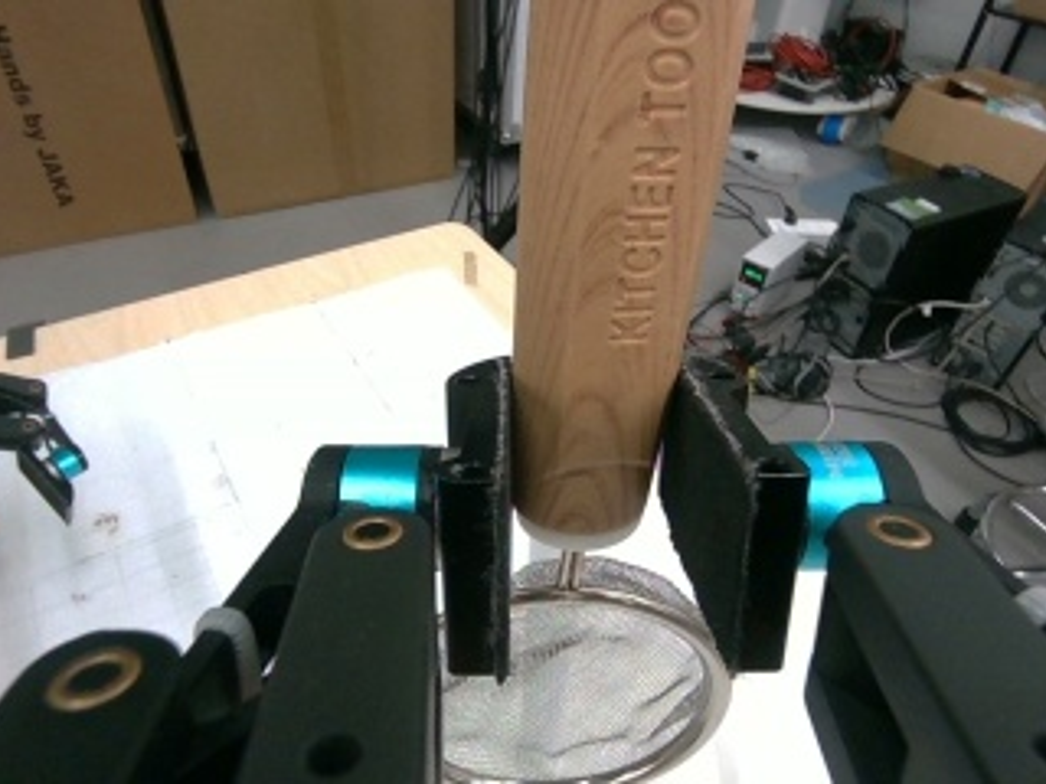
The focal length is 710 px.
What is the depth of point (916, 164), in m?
2.37
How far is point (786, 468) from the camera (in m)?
0.07
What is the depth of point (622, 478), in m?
0.10
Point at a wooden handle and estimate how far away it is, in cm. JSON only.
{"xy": [635, 60], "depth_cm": 7.2}
